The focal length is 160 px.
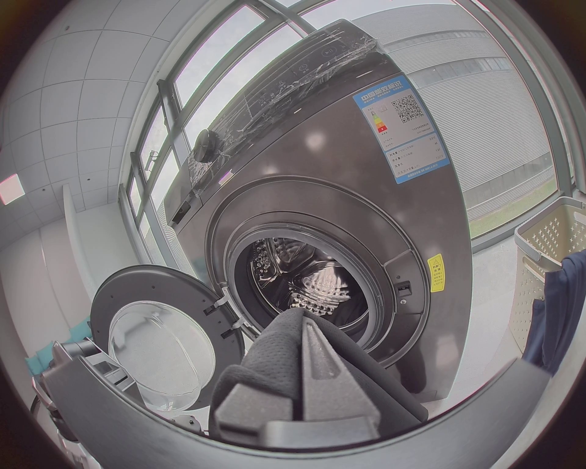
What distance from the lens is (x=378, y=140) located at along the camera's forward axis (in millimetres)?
140

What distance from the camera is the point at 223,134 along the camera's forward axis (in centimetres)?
21.3

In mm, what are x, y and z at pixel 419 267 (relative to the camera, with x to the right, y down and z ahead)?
(156, 42, 163)

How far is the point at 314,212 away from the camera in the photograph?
0.683 ft

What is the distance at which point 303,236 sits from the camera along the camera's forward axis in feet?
0.722

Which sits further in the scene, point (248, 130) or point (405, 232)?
point (248, 130)

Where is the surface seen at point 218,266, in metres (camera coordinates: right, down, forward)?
(-0.178, 0.076, 0.353)

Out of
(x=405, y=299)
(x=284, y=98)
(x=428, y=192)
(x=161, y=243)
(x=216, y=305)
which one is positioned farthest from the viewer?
(x=161, y=243)

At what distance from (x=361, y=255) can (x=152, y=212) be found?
3.070 m

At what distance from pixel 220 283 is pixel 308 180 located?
0.337m

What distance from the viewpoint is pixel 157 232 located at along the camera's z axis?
2085mm

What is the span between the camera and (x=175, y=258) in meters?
2.086

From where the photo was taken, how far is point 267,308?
41.0 cm

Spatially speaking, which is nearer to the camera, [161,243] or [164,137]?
[164,137]

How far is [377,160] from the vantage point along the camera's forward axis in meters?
0.148

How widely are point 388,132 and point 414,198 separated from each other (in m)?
0.075

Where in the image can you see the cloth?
(274, 360)

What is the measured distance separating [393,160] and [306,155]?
9.9 centimetres
